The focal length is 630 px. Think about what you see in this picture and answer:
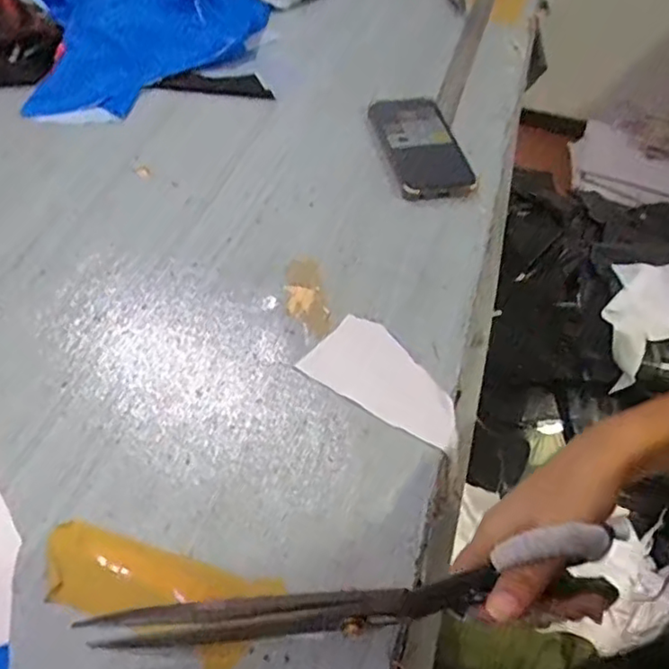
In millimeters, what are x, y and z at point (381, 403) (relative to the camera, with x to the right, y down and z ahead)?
(36, 52, 473)

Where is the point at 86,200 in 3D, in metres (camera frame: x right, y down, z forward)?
(-0.237, -0.129, 0.599)

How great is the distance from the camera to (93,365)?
1.558 ft

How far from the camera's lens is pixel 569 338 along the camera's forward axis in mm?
959

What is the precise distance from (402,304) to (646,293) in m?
0.575

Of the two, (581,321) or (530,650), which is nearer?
(530,650)

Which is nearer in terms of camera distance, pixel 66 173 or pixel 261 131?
pixel 66 173

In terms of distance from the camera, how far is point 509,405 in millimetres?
1020

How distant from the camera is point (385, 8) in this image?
0.990 metres

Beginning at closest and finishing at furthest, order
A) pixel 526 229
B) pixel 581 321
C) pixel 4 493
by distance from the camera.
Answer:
pixel 4 493, pixel 581 321, pixel 526 229

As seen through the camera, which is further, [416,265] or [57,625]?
[416,265]

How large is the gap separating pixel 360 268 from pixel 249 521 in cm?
25.4

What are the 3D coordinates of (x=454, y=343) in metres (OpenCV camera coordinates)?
(0.102, 0.007, 0.529)

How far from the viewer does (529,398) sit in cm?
100.9

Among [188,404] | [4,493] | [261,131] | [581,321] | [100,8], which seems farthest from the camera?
[581,321]

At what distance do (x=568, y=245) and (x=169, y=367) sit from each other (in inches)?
32.03

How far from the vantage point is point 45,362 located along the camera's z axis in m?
0.474

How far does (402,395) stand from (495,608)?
0.201 metres

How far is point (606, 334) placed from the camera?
36.78 inches

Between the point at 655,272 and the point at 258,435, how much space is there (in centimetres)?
75.2

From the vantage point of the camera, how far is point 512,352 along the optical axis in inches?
39.04

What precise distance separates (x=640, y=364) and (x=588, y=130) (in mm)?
1177

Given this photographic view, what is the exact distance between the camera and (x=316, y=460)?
0.441 meters
